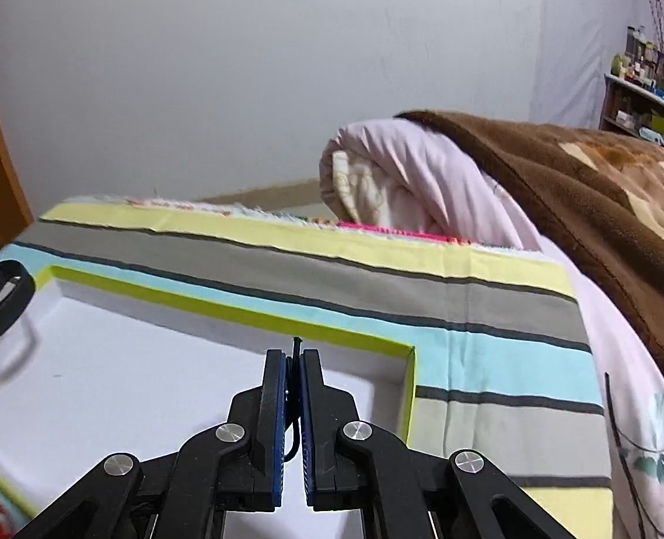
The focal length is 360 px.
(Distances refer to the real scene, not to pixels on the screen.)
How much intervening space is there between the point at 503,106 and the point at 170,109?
1.356m

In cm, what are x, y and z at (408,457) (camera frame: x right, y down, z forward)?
(1.7, 4.0, 6.8)

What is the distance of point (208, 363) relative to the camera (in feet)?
0.656

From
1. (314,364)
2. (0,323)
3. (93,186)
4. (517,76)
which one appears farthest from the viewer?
(517,76)

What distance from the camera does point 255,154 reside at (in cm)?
119.4

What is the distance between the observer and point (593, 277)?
347 mm

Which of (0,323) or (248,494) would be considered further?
(0,323)

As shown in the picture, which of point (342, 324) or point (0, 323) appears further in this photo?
point (342, 324)

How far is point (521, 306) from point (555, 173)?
305 millimetres

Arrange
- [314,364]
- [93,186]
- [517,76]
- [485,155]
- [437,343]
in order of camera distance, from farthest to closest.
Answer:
[517,76] > [93,186] > [485,155] > [437,343] > [314,364]

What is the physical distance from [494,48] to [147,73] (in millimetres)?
1316

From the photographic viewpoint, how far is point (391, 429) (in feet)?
0.548

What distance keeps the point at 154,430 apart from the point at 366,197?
43.6 cm

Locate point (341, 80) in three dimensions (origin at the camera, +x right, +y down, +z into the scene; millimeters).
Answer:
(48, -647, 1114)

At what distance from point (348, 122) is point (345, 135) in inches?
27.51

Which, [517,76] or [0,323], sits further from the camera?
[517,76]

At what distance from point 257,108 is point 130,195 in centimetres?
55.0

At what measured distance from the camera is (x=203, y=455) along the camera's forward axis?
0.213 ft

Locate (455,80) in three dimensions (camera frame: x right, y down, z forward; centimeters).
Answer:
(51.0, -73.8, 122.0)

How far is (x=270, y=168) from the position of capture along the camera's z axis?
124.3 cm

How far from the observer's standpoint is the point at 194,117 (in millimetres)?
1041

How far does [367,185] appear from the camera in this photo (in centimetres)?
53.1

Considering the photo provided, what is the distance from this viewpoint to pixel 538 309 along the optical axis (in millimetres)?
237
